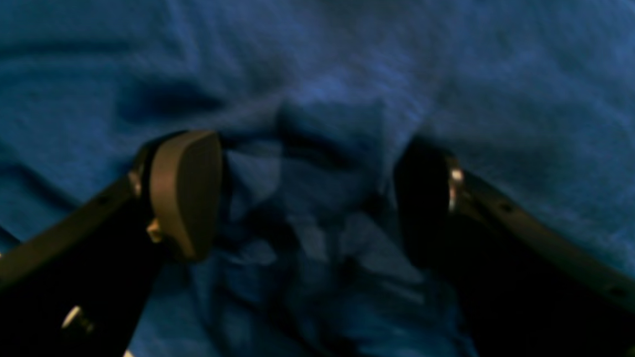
1. What's the z-distance of the spot at column 287, row 196 from the camera (cm)?
10.2 centimetres
2. closer one? the spot at column 559, row 114 / the spot at column 125, row 150
the spot at column 559, row 114
3. What's the distance from my viewpoint to the spot at column 73, row 10 (cm)?
10.5 centimetres
4. Find the depth of the spot at column 265, row 290. Answer in cm.
11.5 centimetres
5. If I'm looking through this camera, how far away is the spot at column 85, row 14 (cm)?
10.5 centimetres
6. Tell me the distance from the camera to the spot at column 359, row 168. Answer in cm.
9.7 centimetres
